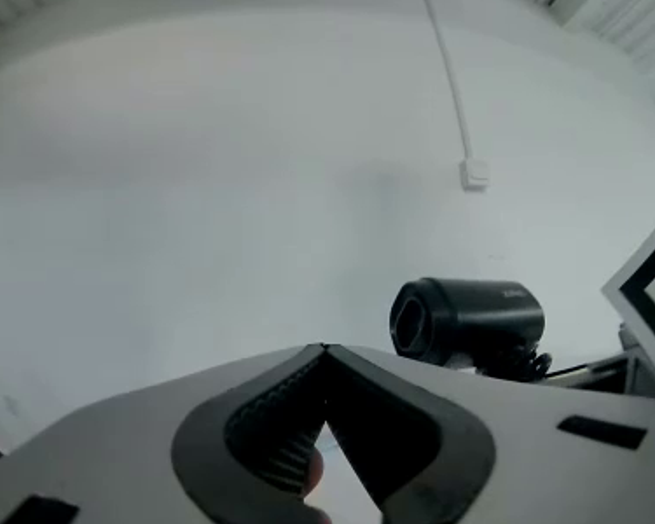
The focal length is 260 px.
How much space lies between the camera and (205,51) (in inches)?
27.43

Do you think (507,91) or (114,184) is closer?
(114,184)

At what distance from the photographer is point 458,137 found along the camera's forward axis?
756 millimetres

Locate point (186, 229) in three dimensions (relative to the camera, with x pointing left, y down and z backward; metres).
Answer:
(0.403, -0.082, -0.694)

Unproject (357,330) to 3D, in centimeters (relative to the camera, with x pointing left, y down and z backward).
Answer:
(-8.0, 19.0, -72.2)

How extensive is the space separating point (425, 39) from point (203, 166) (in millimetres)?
950

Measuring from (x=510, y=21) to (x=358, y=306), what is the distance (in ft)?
4.91

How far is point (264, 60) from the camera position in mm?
712

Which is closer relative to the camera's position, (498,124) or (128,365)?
(128,365)

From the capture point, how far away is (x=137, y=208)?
26.87 inches

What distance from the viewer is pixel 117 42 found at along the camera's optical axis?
666 mm

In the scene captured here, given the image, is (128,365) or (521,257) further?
(521,257)

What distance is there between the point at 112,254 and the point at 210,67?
0.70 meters

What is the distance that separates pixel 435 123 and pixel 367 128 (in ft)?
0.79

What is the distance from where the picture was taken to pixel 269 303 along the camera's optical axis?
70.8 centimetres

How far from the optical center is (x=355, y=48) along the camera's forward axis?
73.5 centimetres

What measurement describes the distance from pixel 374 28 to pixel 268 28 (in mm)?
406

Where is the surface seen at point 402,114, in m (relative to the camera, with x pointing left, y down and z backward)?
(-0.247, -0.469, -0.743)

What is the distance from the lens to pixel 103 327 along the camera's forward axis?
26.33 inches

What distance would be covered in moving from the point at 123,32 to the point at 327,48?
0.90m

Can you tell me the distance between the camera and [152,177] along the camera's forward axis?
686mm
